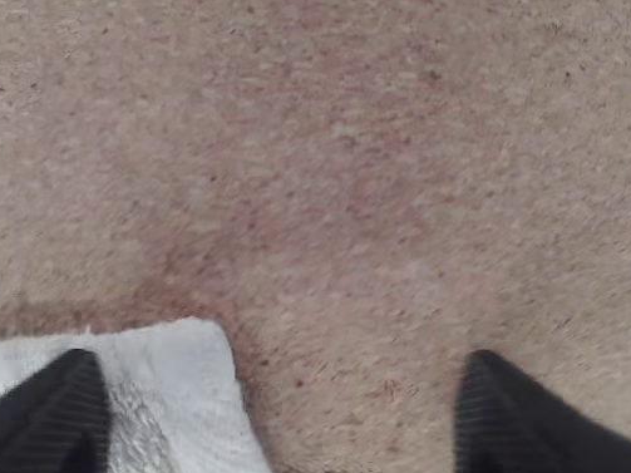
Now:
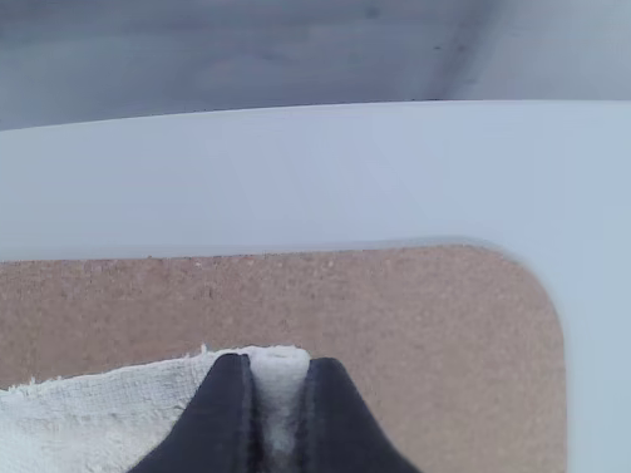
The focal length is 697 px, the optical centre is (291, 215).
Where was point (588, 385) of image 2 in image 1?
out of view
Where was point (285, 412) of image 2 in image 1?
moved
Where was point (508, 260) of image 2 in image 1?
out of view
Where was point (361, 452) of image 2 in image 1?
on the gripper
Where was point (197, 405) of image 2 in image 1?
on the gripper
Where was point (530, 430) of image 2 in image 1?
out of view
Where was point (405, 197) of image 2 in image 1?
out of view
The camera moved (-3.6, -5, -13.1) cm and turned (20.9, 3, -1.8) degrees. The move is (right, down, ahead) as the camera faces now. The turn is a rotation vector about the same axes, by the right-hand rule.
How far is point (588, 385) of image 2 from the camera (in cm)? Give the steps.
Same point in image 1: out of view, so can't triangulate
Depth ≈ 23.6 cm
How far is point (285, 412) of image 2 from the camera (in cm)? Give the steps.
Same point in image 1: it moved, so can't triangulate
Depth ≈ 9.8 cm
